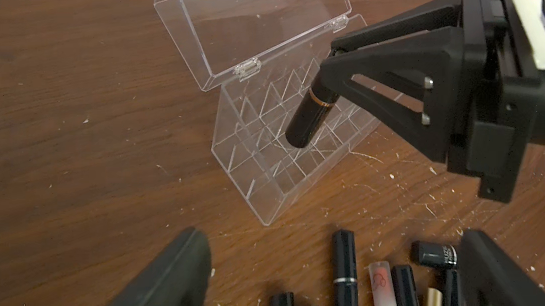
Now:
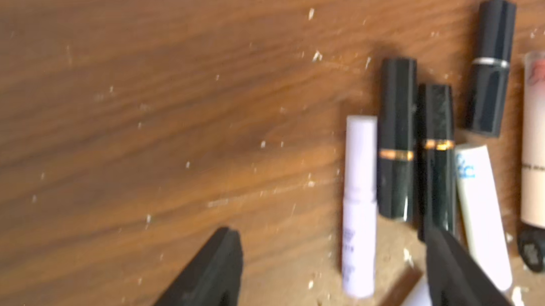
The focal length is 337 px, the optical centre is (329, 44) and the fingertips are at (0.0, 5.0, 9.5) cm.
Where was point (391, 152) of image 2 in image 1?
out of view
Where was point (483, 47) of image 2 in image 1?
[338, 270]
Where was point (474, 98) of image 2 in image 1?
out of view
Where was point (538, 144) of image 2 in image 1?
out of view
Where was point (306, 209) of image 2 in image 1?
out of view
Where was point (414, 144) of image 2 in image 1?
out of view
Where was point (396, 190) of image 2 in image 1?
out of view
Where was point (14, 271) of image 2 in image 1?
out of view
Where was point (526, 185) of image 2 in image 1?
out of view
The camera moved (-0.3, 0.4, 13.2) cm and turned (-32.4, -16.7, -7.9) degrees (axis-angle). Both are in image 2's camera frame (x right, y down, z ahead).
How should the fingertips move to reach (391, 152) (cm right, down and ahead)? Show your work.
Match in image 1: out of view, so can't triangulate
Estimated depth ≈ 17.8 cm
Right of the camera ≈ 3.3 cm
Down from the camera ≈ 5.3 cm
Offset = (right, down, depth) - fingertips = (3.3, 5.3, 17.8) - (0.0, 5.0, 9.5) = (3.3, 0.3, 8.3) cm
If I closed now, would that point be between the fingertips? no
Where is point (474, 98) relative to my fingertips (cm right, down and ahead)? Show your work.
Match in image 1: out of view, so can't triangulate
Estimated depth ≈ 19.3 cm
Right of the camera ≈ 8.3 cm
Down from the camera ≈ 2.8 cm
Offset = (right, down, depth) - fingertips = (8.3, 2.8, 19.3) - (0.0, 5.0, 9.5) = (8.3, -2.2, 9.8) cm
If I closed now, would that point be between the fingertips? no
